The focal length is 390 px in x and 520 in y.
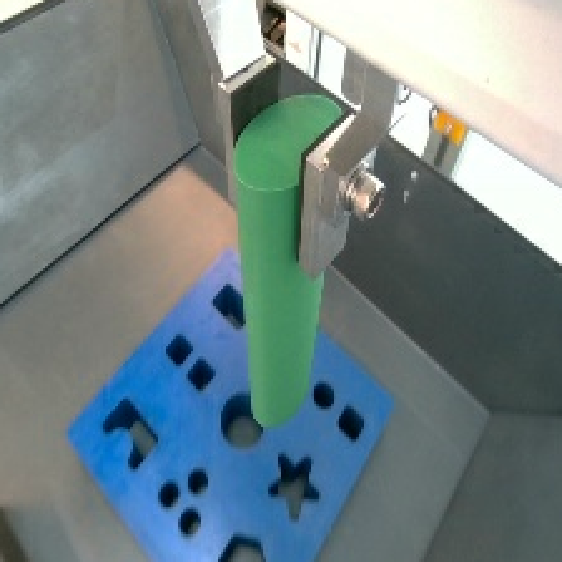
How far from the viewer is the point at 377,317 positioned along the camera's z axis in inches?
19.57

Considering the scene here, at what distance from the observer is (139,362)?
0.394 metres

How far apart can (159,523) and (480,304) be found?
35.4 centimetres

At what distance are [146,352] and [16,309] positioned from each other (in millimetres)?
202

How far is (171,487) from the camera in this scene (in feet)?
1.167

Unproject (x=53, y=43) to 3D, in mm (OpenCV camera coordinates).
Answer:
(-292, -229, 493)

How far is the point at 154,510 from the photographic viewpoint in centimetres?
33.4

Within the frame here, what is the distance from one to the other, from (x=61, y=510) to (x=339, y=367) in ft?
0.983

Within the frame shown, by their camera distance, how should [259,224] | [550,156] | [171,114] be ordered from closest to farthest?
[550,156] → [259,224] → [171,114]

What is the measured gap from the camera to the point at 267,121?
137mm

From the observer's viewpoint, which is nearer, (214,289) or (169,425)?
(169,425)

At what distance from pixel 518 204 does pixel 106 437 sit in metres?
0.466

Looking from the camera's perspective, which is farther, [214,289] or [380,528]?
[214,289]

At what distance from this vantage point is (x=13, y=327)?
45.7cm

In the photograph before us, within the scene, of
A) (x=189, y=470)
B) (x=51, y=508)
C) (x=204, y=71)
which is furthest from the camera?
(x=204, y=71)

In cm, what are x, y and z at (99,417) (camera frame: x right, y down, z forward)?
(-17.5, 9.9, 36.7)

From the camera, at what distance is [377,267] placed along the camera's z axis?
0.484 meters

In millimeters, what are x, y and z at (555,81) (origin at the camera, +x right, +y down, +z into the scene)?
(43, -23, 62)

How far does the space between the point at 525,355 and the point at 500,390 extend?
0.046 m

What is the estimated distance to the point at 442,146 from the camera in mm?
447

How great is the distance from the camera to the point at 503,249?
1.253 ft

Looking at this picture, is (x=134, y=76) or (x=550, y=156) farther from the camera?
(x=134, y=76)

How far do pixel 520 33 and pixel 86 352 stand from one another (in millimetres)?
479
